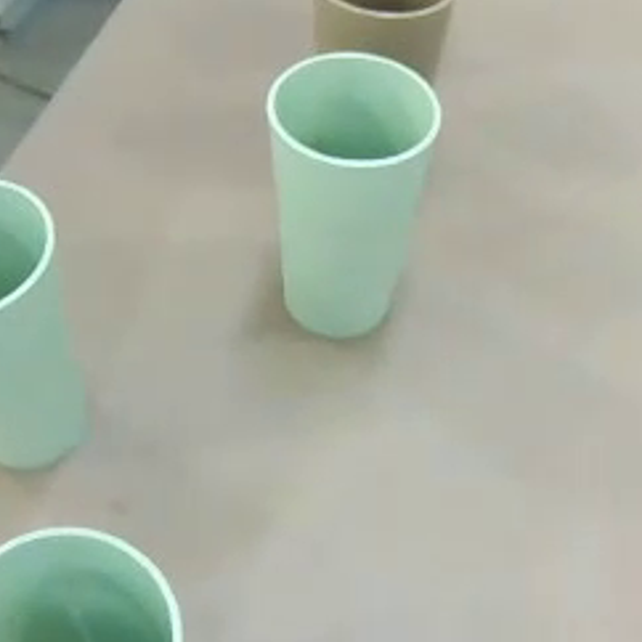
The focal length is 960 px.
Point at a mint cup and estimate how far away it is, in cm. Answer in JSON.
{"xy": [354, 118], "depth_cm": 52.3}
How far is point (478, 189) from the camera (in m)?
0.652
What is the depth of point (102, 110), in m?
0.717
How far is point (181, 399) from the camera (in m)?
0.578
